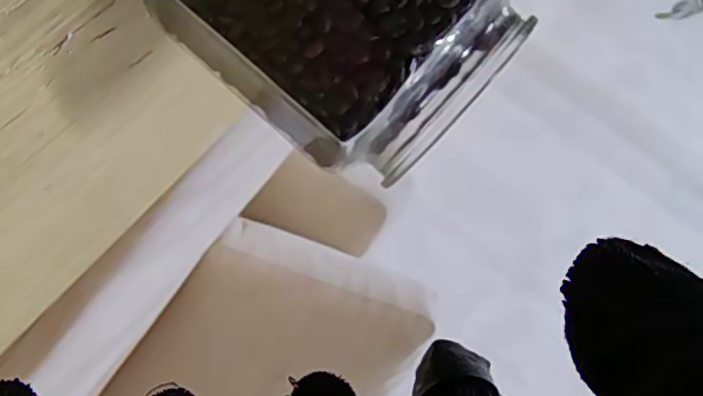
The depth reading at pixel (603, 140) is 74 cm.
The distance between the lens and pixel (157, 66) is 37 cm.
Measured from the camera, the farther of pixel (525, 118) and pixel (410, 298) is pixel (525, 118).
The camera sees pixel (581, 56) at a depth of 79 cm.
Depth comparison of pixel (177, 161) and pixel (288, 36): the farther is pixel (177, 161).
